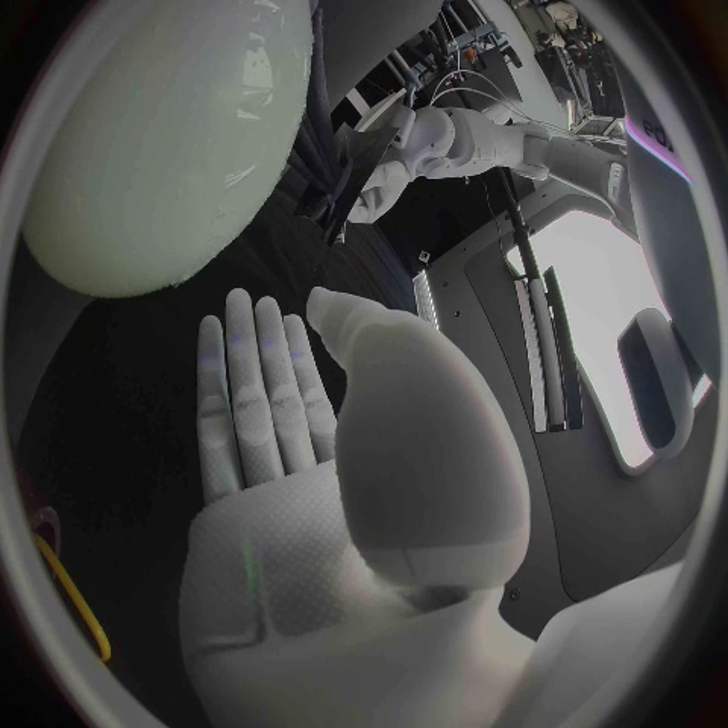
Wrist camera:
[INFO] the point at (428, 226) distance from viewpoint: 245.3cm
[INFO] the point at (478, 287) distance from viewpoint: 188.8cm
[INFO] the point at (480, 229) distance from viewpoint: 225.2cm
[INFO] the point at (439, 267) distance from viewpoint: 255.6cm
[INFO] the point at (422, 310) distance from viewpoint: 241.7cm
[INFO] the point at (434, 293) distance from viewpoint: 239.3cm
